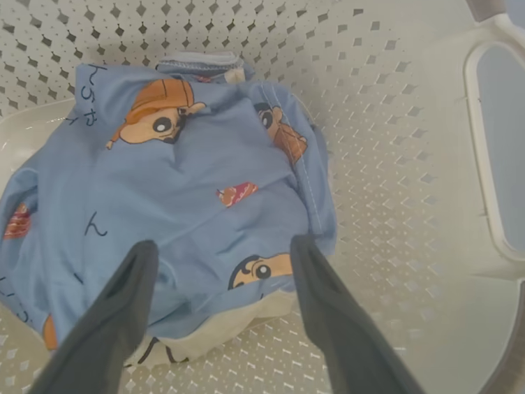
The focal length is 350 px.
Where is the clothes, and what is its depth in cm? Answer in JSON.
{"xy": [179, 201], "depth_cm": 14.4}
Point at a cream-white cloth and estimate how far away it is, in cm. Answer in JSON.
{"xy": [221, 333], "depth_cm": 19.4}
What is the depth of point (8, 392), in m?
0.164
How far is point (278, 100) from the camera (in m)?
0.182
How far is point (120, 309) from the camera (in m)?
0.078
